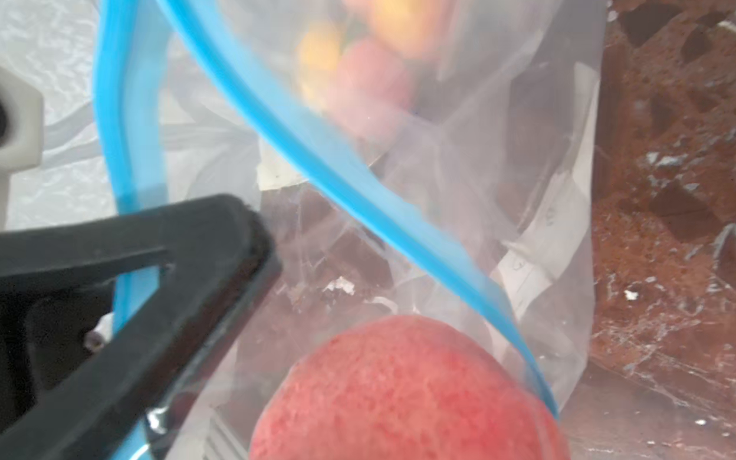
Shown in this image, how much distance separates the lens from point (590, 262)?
0.227 metres

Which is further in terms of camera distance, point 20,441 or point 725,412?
point 725,412

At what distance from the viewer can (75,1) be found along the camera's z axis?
1.604ft

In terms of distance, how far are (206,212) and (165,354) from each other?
26 mm

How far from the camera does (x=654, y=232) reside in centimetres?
20.3

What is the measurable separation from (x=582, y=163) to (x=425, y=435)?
0.222 m

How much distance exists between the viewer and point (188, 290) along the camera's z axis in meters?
0.078

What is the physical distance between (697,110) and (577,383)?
0.508 feet

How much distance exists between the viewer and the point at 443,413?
74 mm

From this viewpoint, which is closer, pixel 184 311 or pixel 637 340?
pixel 184 311

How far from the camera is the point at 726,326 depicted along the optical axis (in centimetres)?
17.4

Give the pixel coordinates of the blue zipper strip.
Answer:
(322,145)

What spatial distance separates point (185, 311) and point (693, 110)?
0.251 meters

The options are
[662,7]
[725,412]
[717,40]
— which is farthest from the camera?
[662,7]

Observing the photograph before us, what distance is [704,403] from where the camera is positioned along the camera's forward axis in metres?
0.175

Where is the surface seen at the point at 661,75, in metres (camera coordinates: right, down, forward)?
(0.165, -0.081, 0.212)

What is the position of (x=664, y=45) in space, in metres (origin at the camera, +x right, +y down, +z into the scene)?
(0.168, -0.096, 0.213)

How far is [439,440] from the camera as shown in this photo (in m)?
0.071
